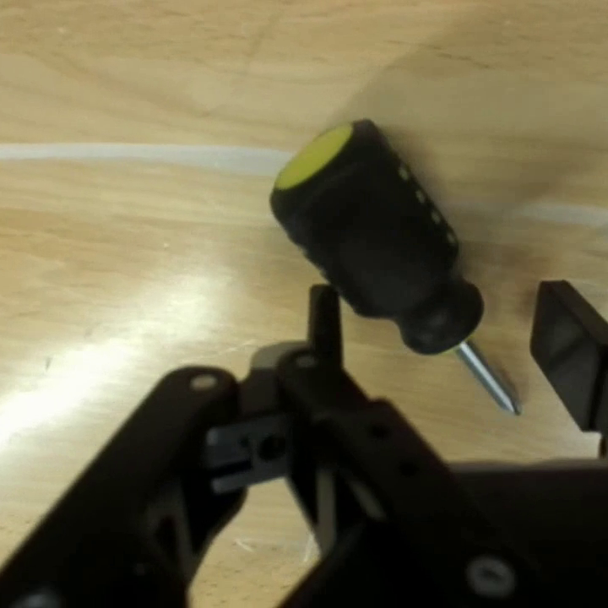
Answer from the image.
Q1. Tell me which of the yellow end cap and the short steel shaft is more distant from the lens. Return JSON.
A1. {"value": "short steel shaft"}

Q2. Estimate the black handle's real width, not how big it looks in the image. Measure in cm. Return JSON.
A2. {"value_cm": 3.3}

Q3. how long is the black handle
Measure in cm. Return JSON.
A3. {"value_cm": 6.6}

